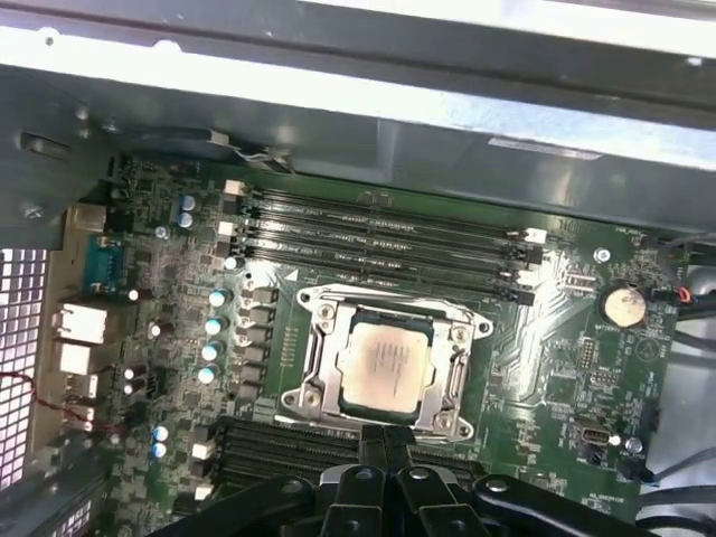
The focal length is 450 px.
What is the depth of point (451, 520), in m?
0.089
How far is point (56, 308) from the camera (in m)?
0.216
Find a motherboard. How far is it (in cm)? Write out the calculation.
Location: (311, 308)
Edges: (121, 347), (674, 329)
Size in the image = √((674 - 121)² + (347 - 329)²) = 553 px
True size ≈ 29.8 cm
Depth = focal length · true size / size in the image = 450 · 29.8 / 553 = 24.2 cm
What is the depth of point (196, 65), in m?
0.084
